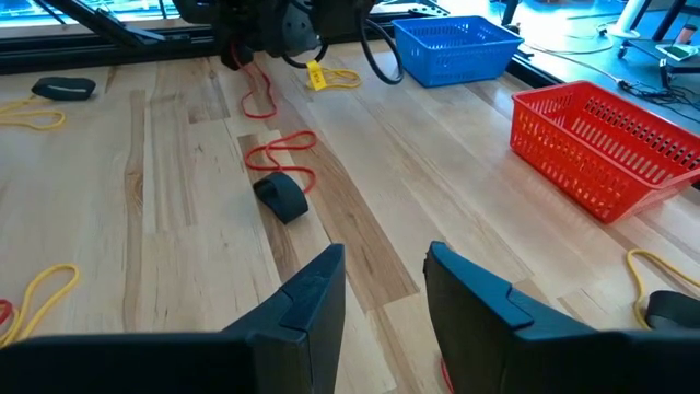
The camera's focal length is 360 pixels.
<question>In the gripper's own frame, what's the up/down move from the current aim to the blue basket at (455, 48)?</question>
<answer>up by 0.076 m</answer>
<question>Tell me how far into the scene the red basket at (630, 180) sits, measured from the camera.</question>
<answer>0.268 m</answer>
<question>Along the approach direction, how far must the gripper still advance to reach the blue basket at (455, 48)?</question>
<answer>0.383 m</answer>
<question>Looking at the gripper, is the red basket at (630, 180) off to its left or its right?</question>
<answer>right</answer>
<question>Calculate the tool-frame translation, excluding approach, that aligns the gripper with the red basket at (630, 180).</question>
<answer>right by 0.198 m; down by 0.025 m</answer>
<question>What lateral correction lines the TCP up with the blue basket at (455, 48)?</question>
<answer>right by 0.111 m</answer>
